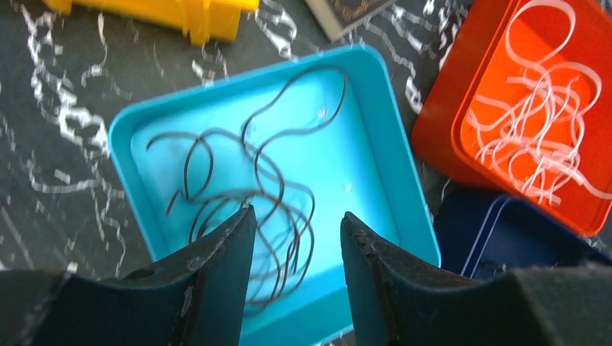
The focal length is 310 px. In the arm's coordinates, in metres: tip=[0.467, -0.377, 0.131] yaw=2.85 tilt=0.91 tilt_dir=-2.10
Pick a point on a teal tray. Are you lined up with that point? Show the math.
Teal tray: at (361, 158)
Spot straight below the gripper: (259, 197)
Error right in the picture ≈ 0.089 m
Error up in the picture ≈ 0.032 m
Picture right, in the arm's axes = (cos(yaw), sin(yaw)) = (cos(2.85), sin(2.85)) = (-0.958, 0.287)
Picture up, in the arm's axes = (-sin(yaw), cos(yaw)) = (-0.287, -0.958)
Move = error right * picture right + error up * picture up = 0.089 * (-0.958, 0.287) + 0.032 * (-0.287, -0.958) = (-0.094, -0.005) m
Goal = tip + move = (0.467, -0.377) + (-0.094, -0.005) = (0.373, -0.382) m
Distance to move = sqrt((-0.094)^2 + (-0.005)^2) = 0.094 m
Lined up (within 0.02 m)? 0.094 >= 0.02, so no
